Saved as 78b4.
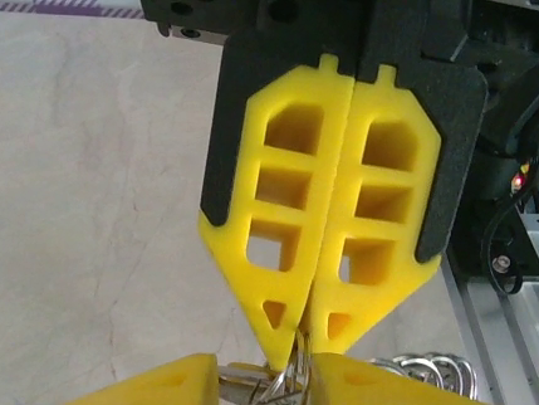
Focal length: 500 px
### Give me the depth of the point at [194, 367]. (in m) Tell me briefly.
It's 0.083 m away.

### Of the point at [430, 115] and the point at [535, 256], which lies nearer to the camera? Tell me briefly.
The point at [430, 115].

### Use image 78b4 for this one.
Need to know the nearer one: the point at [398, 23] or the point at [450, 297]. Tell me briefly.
the point at [398, 23]

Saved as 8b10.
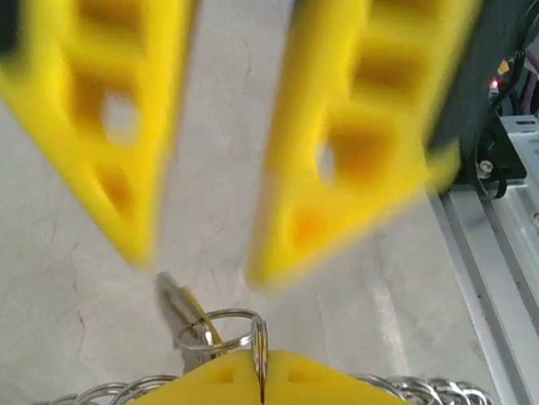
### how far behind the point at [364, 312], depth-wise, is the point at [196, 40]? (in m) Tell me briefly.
That's about 0.135 m.

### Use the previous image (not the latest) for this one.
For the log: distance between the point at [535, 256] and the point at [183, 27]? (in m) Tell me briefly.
Just about 0.366 m.

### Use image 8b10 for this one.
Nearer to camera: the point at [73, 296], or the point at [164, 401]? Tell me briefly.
The point at [164, 401].

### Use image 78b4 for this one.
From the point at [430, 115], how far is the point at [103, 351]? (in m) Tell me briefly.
They're about 0.292 m apart.

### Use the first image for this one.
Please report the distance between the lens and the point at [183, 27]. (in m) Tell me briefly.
Approximately 0.125 m.

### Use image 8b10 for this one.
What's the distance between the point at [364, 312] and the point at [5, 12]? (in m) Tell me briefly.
Just about 0.277 m.

